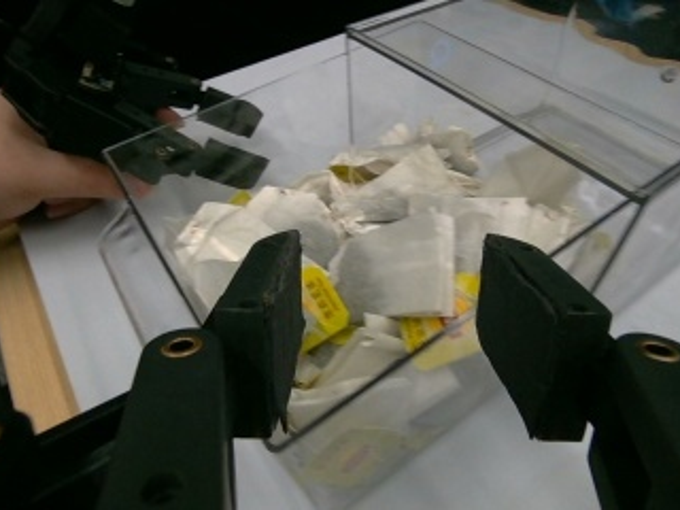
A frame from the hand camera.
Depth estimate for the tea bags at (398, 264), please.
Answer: approx. 6.8 in
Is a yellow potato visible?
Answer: no
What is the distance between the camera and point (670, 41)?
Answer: approx. 10.5 in
